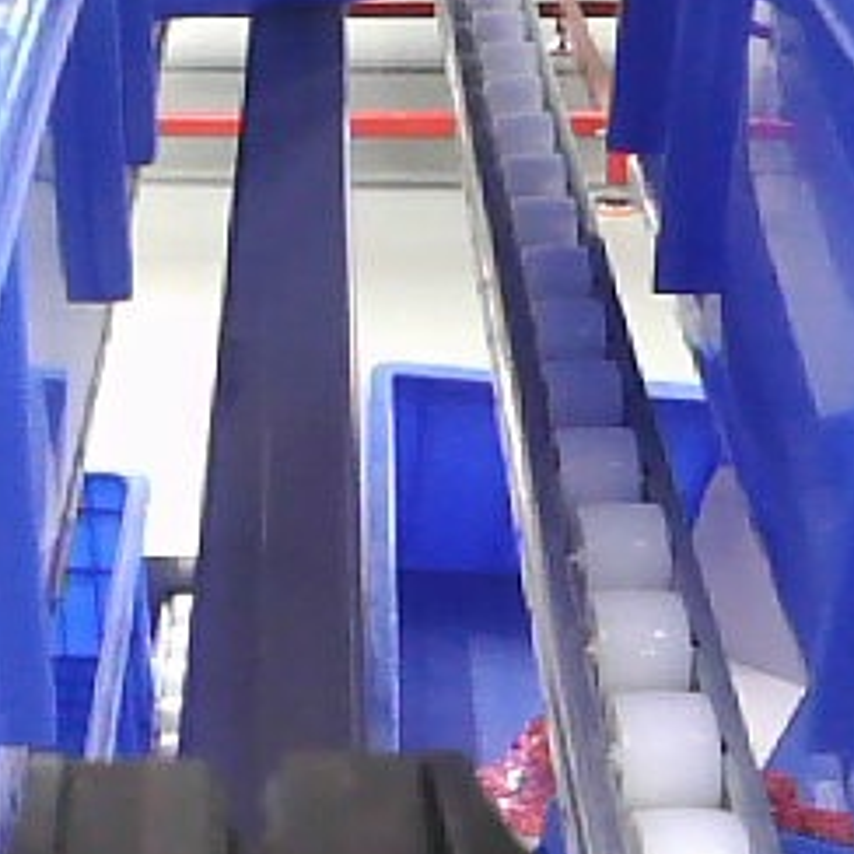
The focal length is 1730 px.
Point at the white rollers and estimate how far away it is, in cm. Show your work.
Location: (659, 757)
Edge pixels: (614, 750), (719, 750)
Apparent span = 719 - 614 = 105 px
True span: about 2.3 cm
Depth = focal length * true span / apparent span = 1730 * 2.3 / 105 = 37.9 cm
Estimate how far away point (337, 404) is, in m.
0.444
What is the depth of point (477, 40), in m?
0.687
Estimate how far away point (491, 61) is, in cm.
68.0
